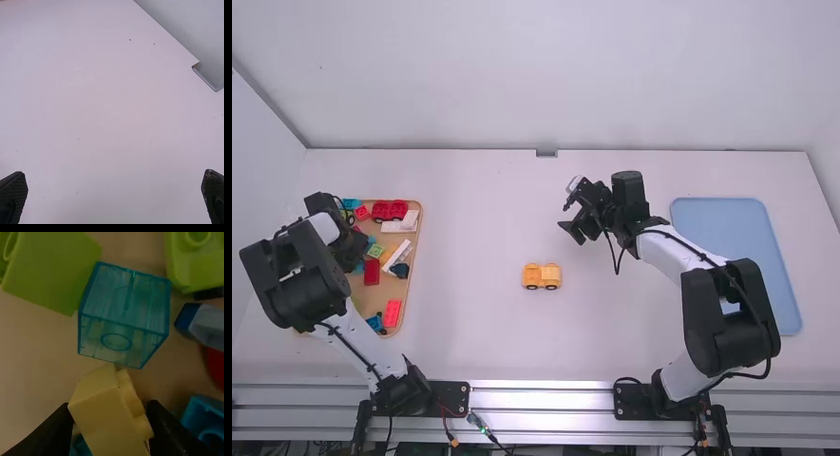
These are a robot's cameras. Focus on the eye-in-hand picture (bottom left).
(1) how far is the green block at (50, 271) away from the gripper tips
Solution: Roughly 7.1 cm.
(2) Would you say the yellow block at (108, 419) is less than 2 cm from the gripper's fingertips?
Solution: No.
